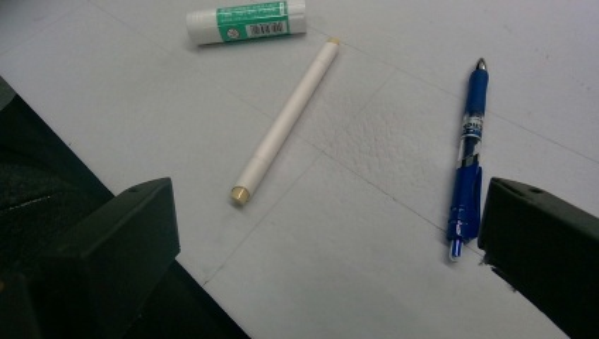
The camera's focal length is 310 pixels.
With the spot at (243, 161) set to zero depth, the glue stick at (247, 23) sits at four centimetres.
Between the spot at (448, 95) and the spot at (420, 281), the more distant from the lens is the spot at (448, 95).
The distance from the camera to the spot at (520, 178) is eighteen centimetres.
